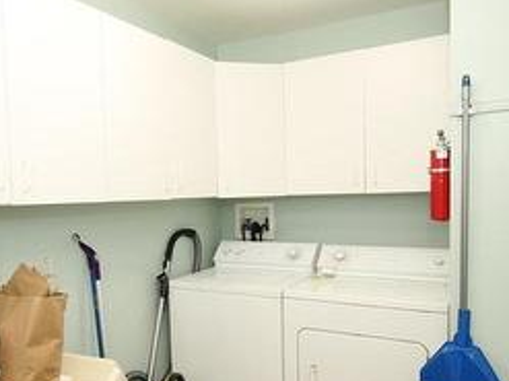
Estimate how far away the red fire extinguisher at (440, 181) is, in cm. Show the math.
Endpoints: (439, 129), (438, 222)
True size ≈ 38.8 cm
Size in the image = √((439 - 438)² + (222 - 129)²) = 93 px
Focal length ≈ 440 px
Depth = focal length × true size / size in the image = 440 × 38.8 / 93 = 183.6 cm
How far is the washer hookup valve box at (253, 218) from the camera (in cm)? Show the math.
Endpoints: (254, 203), (254, 241)
True size ≈ 27.8 cm
Size in the image = 241 - 203 = 38 px
Depth = focal length × true size / size in the image = 440 × 27.8 / 38 = 321.9 cm
